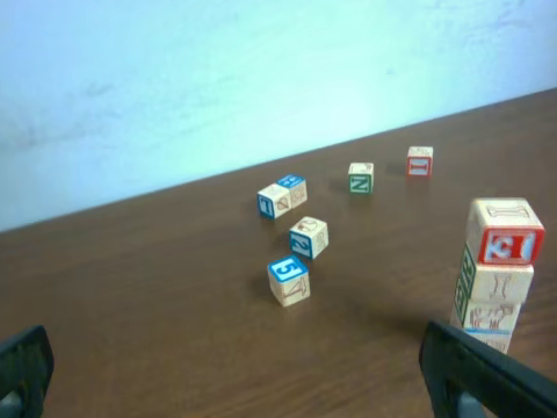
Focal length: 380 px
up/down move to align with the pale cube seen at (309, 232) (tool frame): 12.5 cm down
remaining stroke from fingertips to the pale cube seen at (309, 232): 27.6 cm
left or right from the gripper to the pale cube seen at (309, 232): right
